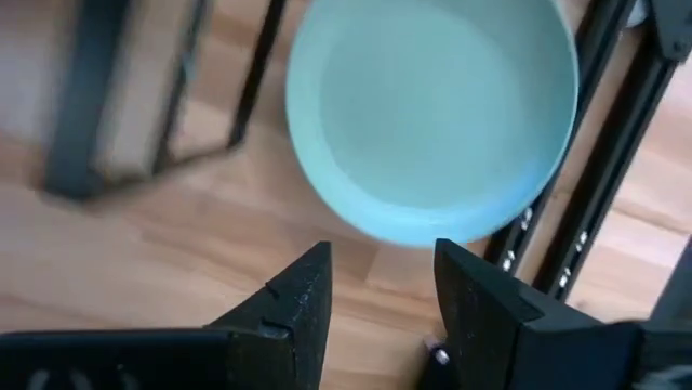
In the image from the wrist camera, what shift lines the gripper up on the pale green plate at (x=430, y=91)? Roughly is fine.
Answer: right 5 centimeters, up 4 centimeters
Give me the in-plane correction for aiming the gripper at the black shelf frame bar at (x=613, y=17). Roughly is fine.
Answer: right 18 centimeters, up 9 centimeters
Depth to the black shelf frame bar at (x=613, y=17), please. Roughly is fine.
Answer: 25 centimeters
What forward advance puts the fingertips level with the pale green plate at (x=430, y=91)? Roughly is fine.
Answer: 17 centimeters
